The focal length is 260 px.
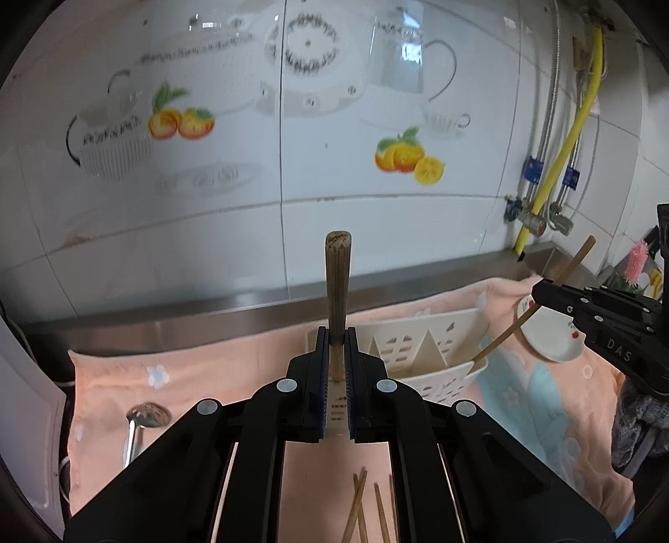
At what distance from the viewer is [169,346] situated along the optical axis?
27.6cm

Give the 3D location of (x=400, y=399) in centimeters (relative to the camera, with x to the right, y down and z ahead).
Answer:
(1.9, 3.8, 6.8)

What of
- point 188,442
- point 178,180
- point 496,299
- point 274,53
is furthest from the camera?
point 496,299

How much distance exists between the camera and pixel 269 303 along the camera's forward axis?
0.292 meters

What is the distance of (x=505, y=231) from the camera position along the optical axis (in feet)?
1.326

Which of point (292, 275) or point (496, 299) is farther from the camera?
point (496, 299)

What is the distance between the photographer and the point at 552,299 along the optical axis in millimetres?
144

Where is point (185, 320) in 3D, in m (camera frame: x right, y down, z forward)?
(-0.181, 0.060, 0.264)

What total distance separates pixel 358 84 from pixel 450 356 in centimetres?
33.3

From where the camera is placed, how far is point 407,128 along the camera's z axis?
0.797ft

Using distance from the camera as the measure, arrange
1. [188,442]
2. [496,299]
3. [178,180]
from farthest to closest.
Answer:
[496,299]
[178,180]
[188,442]

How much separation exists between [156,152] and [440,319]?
32.8 cm

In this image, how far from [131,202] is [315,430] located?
0.864ft

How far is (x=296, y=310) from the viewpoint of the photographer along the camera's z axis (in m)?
0.308

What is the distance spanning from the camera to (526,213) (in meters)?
0.335

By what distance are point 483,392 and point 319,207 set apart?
35.3 centimetres

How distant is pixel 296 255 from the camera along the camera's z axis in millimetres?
296

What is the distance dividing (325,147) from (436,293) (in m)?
0.273

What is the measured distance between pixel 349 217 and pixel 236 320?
7.09 inches

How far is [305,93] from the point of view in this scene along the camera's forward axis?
0.193m

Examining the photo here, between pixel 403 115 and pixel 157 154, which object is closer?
pixel 157 154

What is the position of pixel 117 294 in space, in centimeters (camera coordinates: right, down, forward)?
(-27.7, 3.1, 23.6)

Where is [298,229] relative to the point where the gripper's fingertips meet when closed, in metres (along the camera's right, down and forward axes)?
(-0.041, -0.079, 0.147)

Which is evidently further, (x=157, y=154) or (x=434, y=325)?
(x=434, y=325)

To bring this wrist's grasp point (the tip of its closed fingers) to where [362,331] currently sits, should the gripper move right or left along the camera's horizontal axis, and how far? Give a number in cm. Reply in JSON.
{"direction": "right", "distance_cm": 2.5}

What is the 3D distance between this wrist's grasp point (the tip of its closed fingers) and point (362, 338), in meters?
0.124

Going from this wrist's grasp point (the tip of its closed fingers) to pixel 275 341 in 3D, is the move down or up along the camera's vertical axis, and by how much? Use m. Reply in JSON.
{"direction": "down", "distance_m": 0.055}
